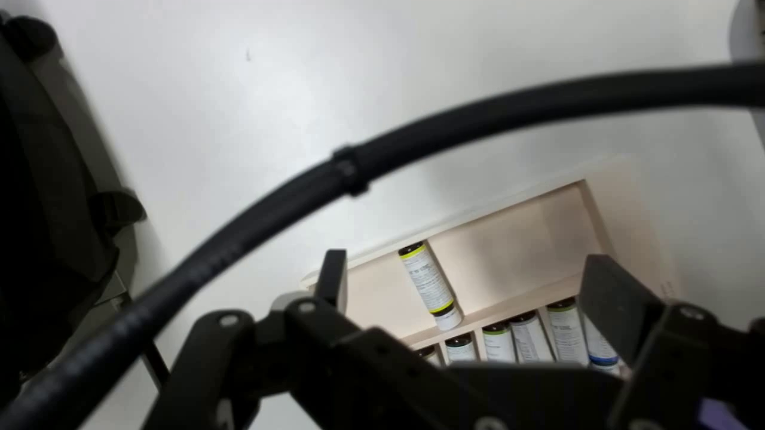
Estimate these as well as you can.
To fit around the lone vial, the fingers should spread 2.6 cm.
The camera depth at the tray is 37.7 cm.
The 3D distance between the tray seen at (531, 232) and the lone vial seen at (428, 282) comes to 9.9 cm.
The camera's distance to the lone vial comes out to 36.9 cm.
Physically, the lone vial is about 8.1 cm in length.
